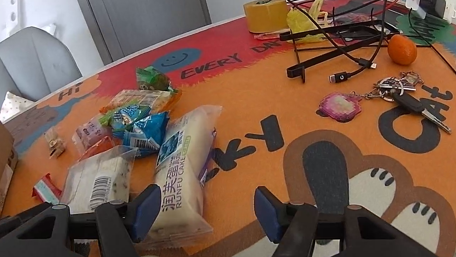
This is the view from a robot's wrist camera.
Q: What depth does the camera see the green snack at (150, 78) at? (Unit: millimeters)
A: 305 mm
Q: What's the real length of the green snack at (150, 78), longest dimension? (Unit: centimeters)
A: 4.1 cm
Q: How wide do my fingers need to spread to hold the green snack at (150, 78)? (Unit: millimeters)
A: 28 mm
